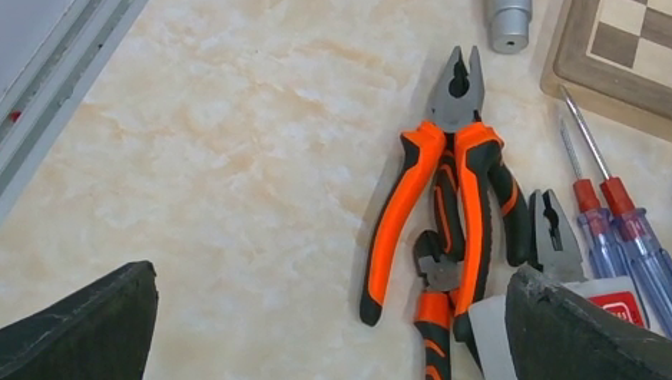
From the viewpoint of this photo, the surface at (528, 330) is 0.131 m away.
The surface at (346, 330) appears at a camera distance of 0.364 m.
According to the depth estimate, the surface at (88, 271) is 0.361 m from the camera.
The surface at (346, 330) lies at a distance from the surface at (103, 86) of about 0.227 m.
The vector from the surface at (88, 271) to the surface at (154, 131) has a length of 0.099 m.
